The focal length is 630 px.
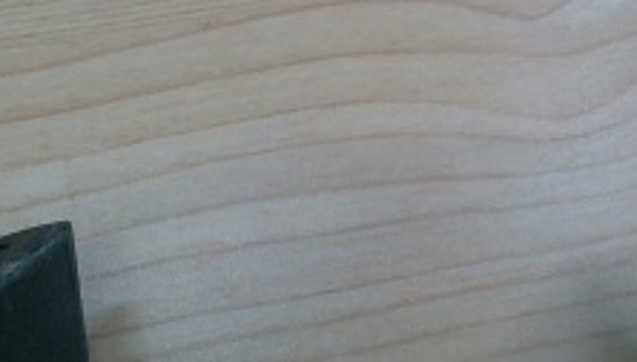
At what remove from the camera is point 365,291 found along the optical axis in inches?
4.03

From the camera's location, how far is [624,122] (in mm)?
120

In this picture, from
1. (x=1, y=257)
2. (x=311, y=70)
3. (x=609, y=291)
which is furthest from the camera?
(x=311, y=70)

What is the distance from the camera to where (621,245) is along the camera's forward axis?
107 millimetres

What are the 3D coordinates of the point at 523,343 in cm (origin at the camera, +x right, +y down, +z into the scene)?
(3.3, 2.6, 9.8)

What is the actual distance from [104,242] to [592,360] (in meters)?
0.083

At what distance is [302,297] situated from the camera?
102mm

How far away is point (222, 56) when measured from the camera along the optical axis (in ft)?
0.414

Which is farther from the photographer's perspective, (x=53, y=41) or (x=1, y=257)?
(x=53, y=41)

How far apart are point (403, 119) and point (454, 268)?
0.102 ft

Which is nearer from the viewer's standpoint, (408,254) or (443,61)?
(408,254)

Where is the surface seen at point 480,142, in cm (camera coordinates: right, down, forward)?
(3.0, -0.7, 11.7)

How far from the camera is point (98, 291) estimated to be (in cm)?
10.2

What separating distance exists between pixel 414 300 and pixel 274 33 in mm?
62

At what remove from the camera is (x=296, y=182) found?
0.113 meters

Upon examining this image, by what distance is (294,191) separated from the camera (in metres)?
0.112

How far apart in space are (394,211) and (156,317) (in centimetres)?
4.4

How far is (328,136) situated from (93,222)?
45 millimetres

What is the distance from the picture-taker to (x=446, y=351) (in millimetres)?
98

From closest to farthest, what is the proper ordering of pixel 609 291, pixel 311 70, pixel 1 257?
1. pixel 1 257
2. pixel 609 291
3. pixel 311 70

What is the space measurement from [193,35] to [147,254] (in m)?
0.048

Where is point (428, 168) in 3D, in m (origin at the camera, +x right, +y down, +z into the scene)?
(0.020, -0.002, 0.114)
